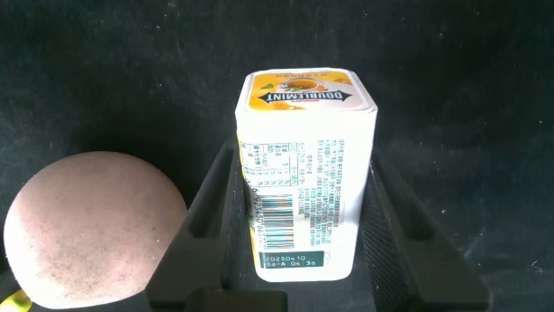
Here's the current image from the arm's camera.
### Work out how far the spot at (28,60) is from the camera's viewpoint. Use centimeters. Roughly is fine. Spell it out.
eleven centimetres

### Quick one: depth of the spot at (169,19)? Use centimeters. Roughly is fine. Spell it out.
ten centimetres

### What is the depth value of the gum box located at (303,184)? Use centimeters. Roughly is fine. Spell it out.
eleven centimetres

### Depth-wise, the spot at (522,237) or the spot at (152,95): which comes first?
the spot at (152,95)

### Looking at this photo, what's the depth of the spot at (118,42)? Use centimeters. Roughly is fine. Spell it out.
eleven centimetres

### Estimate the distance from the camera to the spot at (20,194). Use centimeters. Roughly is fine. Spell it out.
eleven centimetres

